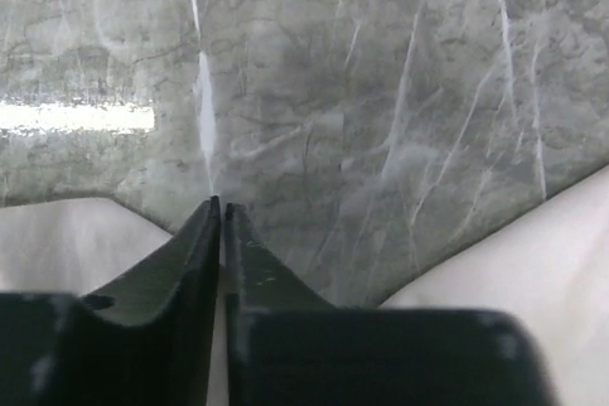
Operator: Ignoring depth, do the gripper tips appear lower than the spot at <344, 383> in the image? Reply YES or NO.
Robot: NO
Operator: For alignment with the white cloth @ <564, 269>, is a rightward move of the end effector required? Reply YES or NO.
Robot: YES
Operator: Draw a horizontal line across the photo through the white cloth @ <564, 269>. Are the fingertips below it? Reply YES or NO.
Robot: NO
